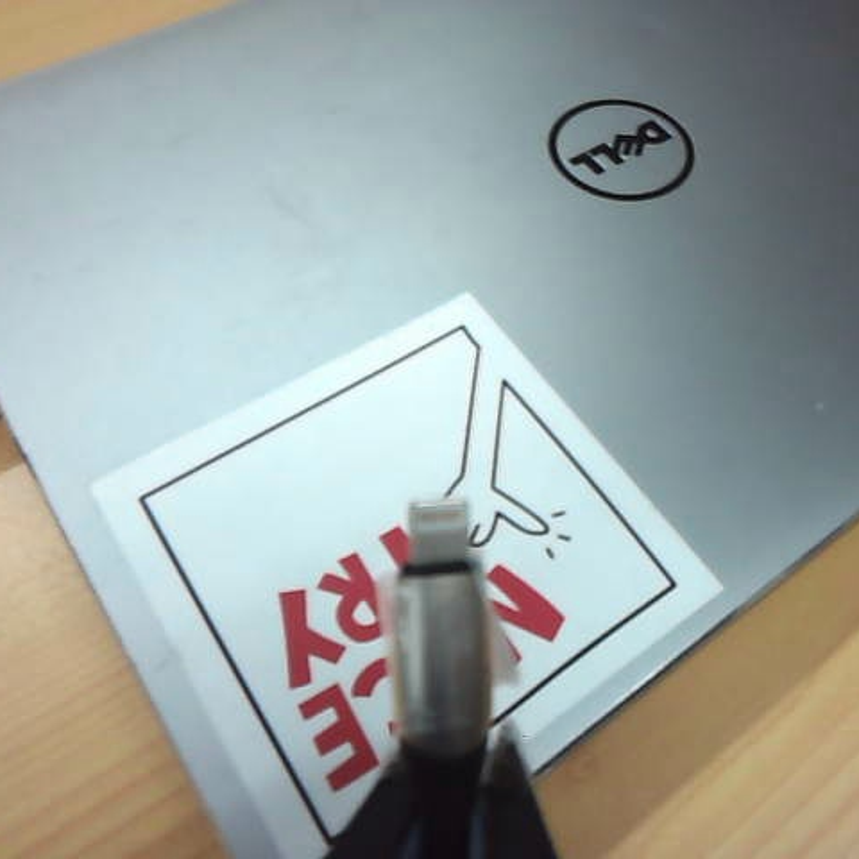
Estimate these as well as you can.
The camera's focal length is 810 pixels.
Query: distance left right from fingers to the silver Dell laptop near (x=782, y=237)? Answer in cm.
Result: right 7.1 centimeters
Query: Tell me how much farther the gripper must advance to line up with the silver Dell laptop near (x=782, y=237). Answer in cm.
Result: 14.4 centimeters
